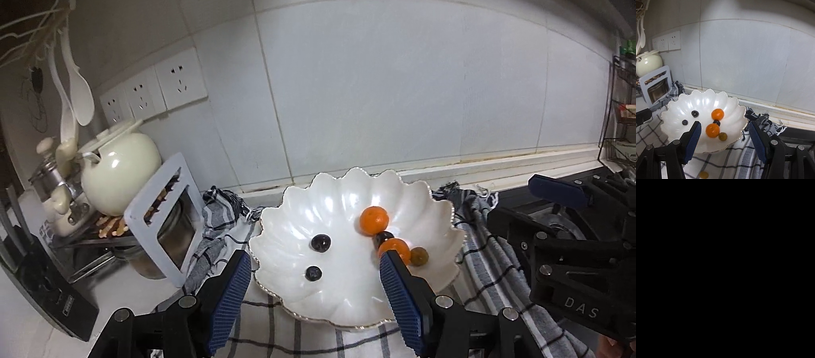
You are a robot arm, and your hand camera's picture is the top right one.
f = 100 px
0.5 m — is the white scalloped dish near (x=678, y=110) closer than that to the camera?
yep
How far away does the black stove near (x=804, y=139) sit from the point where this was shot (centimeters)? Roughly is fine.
25 cm
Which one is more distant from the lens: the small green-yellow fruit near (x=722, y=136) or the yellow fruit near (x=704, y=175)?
the small green-yellow fruit
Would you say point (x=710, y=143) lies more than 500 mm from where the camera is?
nope
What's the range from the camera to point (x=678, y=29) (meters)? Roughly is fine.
0.36 m
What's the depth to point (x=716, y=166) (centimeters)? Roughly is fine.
20 cm
